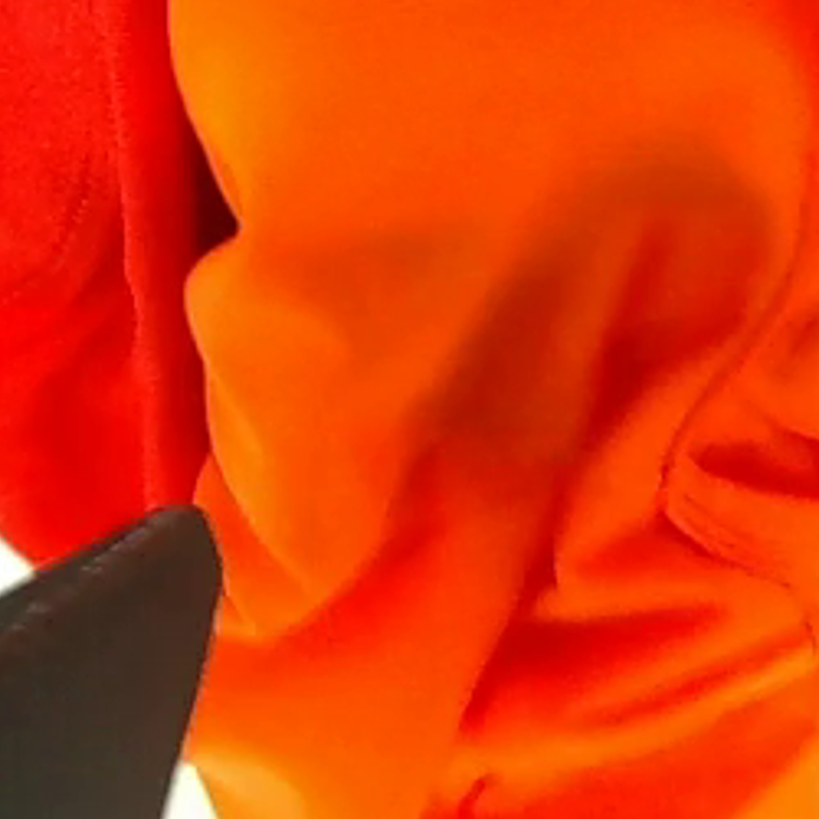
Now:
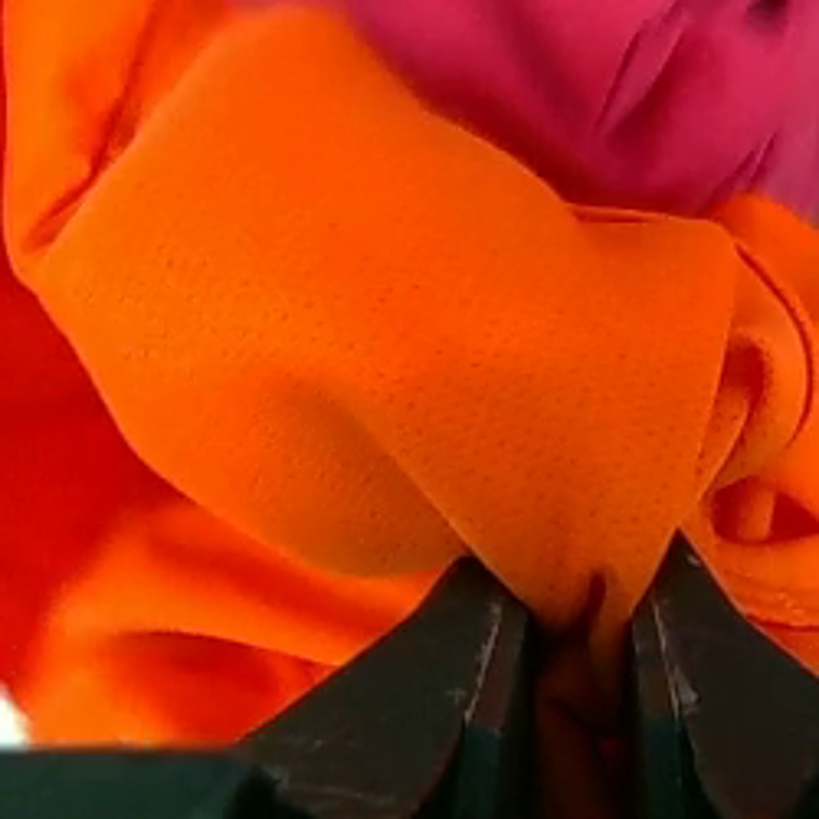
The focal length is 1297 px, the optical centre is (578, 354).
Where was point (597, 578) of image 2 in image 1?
moved
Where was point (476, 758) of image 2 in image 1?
on the gripper
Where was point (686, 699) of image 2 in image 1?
on the gripper
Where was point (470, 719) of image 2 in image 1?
on the gripper
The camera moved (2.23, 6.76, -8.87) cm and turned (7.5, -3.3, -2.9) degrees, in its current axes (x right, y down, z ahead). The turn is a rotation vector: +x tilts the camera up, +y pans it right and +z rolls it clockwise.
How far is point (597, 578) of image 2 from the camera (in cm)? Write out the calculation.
In image 1: it moved, so can't triangulate
Depth ~ 11.5 cm
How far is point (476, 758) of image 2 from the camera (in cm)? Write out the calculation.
In image 1: it moves with the camera, so can't triangulate
Depth ~ 8.1 cm
